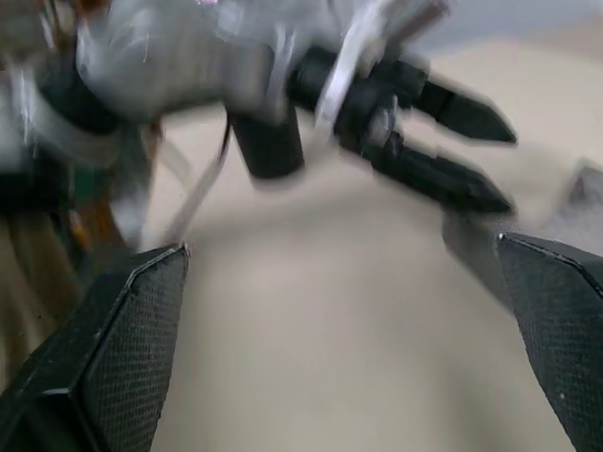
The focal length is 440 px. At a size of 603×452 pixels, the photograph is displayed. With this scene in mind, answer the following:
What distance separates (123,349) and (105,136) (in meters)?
0.256

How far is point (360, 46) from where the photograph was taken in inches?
9.09

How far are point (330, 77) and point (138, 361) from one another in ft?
0.668

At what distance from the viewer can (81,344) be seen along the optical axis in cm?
6.1

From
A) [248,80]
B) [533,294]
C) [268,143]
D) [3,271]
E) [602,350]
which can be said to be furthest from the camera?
[3,271]

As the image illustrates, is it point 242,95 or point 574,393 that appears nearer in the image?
point 574,393

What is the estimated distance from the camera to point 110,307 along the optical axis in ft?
0.216

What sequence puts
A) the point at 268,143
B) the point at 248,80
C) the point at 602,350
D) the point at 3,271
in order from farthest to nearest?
the point at 3,271
the point at 268,143
the point at 248,80
the point at 602,350

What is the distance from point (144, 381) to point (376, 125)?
0.189m

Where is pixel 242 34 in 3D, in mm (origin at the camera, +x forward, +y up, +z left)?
(251, 109, 33)

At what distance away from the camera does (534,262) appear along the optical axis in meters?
0.086

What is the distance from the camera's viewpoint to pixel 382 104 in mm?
231

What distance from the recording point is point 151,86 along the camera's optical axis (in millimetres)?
254

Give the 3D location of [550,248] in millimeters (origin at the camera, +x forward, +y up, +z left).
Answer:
(82, -4, -47)

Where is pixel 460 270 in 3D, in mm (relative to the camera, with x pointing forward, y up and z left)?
(276, -28, -101)

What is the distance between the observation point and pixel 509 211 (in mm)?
243

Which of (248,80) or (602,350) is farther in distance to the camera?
(248,80)

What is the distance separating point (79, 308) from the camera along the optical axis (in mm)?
66

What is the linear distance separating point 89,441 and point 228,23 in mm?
241

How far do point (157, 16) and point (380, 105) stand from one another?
0.129 metres

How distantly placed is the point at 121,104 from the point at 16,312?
87.5cm

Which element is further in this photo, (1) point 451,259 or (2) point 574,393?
(1) point 451,259

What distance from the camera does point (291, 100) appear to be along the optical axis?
0.860 ft
